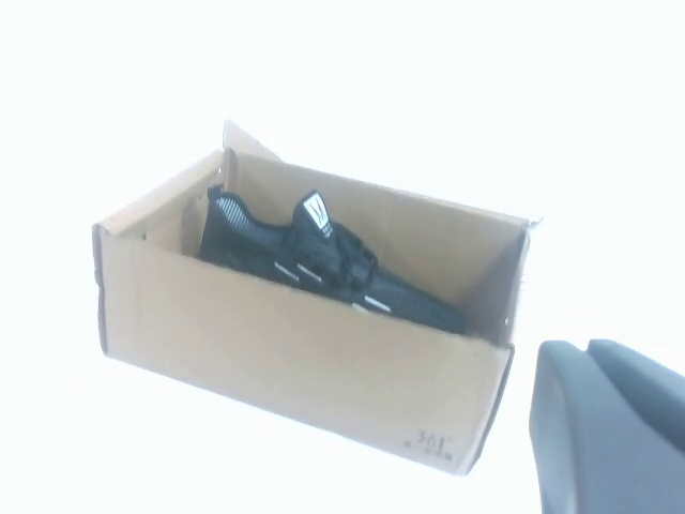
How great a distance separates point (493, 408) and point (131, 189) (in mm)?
572

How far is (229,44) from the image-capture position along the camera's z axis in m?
0.861

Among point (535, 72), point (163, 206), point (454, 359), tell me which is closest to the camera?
point (454, 359)

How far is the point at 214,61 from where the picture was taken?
879 mm

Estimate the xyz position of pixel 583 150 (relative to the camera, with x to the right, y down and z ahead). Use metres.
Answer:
(0.285, -0.129, 0.738)

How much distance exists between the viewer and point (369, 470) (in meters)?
0.478

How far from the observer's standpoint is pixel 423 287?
0.660m

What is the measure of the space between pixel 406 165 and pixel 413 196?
0.745 feet

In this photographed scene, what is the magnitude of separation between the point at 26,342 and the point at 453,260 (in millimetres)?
393

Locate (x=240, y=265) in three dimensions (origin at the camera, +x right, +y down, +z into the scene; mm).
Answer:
(-86, 1, 597)

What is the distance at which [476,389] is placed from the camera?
43.4 cm

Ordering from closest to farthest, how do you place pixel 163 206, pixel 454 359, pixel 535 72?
pixel 454 359
pixel 163 206
pixel 535 72

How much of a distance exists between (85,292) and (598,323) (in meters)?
0.530

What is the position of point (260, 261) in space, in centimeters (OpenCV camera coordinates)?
(-6.7, -0.2, 59.3)

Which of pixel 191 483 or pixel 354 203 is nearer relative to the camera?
pixel 191 483

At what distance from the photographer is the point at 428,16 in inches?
29.24

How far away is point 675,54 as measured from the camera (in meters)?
0.665

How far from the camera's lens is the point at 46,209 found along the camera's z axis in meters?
0.755

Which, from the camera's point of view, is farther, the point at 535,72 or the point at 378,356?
the point at 535,72

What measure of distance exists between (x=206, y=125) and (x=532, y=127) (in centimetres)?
45.1

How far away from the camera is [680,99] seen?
0.681 metres

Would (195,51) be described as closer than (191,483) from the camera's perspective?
No

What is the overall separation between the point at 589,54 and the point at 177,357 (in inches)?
20.80
